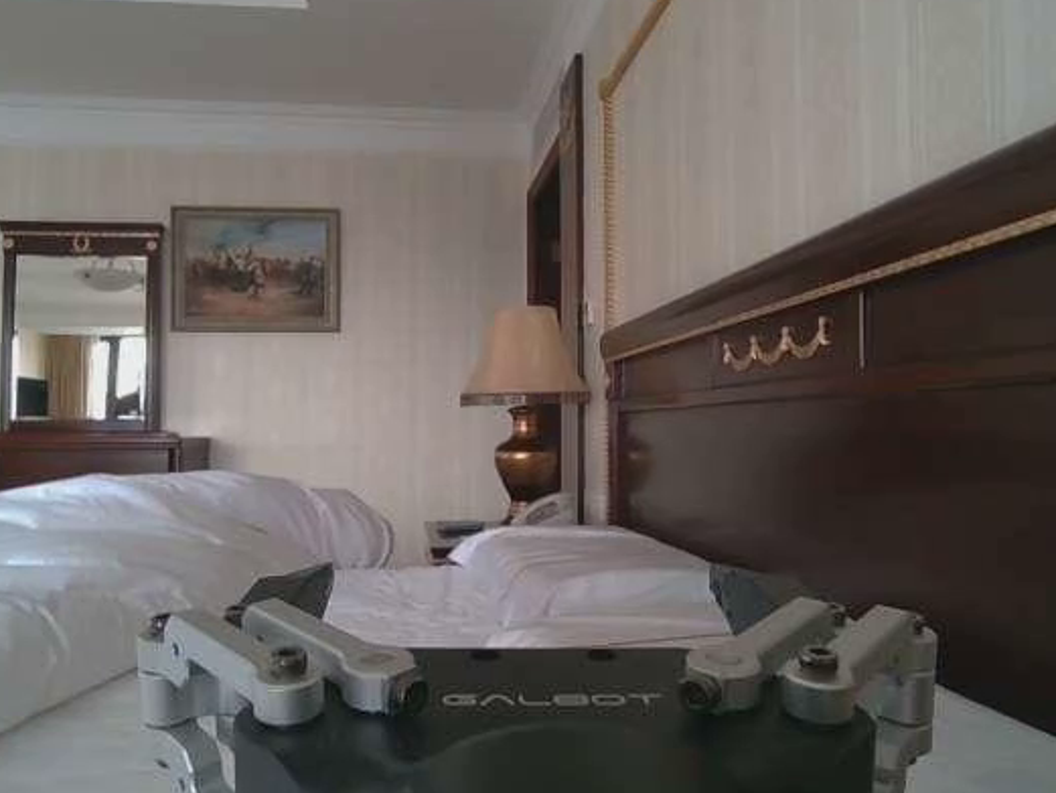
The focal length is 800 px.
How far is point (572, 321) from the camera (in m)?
2.891
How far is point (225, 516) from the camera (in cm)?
149.2
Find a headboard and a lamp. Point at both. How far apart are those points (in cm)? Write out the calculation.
Headboard: at (892, 412), depth ≈ 95.6 cm
Lamp: at (523, 372), depth ≈ 253.2 cm
Difference in the image plane ≈ 38.4 cm
Depth difference = 253.2 - 95.6 = 157.6 cm
Straight-line distance = √(difference in the image plane² + depth difference²) = √(38.4² + 157.6²) = 162.2 cm
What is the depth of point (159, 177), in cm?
380.1
